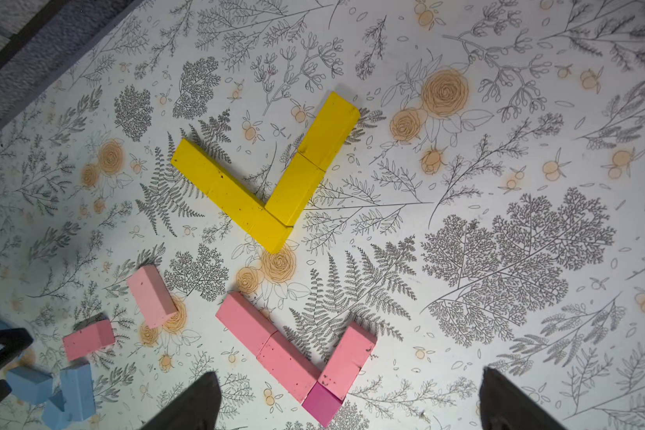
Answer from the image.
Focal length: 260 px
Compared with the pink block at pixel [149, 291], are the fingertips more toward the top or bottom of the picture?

Bottom.

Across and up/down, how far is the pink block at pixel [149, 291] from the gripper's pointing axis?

22.5cm to the left, 9.7cm down.

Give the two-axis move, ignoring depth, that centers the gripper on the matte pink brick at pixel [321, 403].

2.6cm to the left, 15.5cm down.

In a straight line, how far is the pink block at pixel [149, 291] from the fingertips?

30.1cm.

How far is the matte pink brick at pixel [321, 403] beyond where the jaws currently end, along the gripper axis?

9.3cm.

